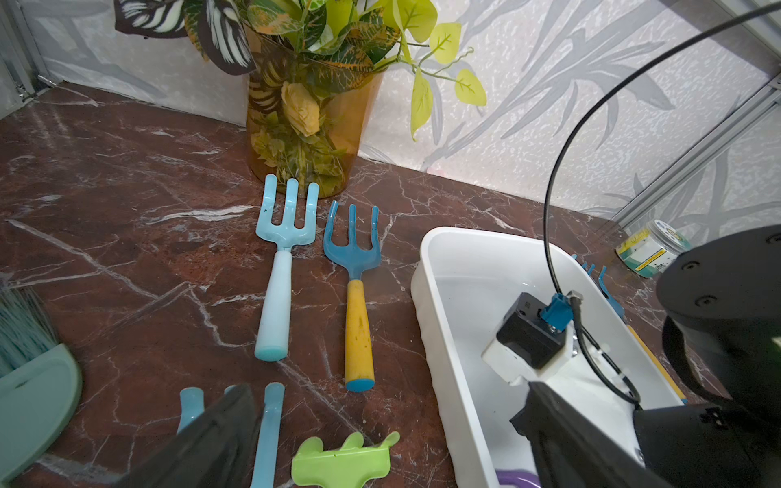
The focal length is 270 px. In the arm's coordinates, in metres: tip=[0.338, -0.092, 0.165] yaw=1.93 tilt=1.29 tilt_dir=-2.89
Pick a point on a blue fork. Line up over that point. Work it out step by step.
Blue fork: pixel (286, 234)
Where the gripper would land: (317, 471)
Offset right in the image ≈ -0.073 m
Offset up in the image ≈ 0.196 m
Image right, in the arm's axes = (cos(yaw), sin(yaw)) = (cos(1.93), sin(1.93)) = (-0.352, 0.936)
Image up, in the arm's axes = (-sin(yaw), cos(yaw)) = (-0.936, -0.352)
Move = offset right × image right + offset up × image up = -0.073 × (-0.352, 0.936) + 0.196 × (-0.936, -0.352) = (-0.158, -0.137) m
New position = tip + move = (0.338, -0.092) + (-0.158, -0.137) = (0.180, -0.229) m
Length of the move = √((-0.158)² + (-0.137)²) = 0.209 m
Lined up already (within 0.02 m)? 0.209 ≥ 0.02, so no
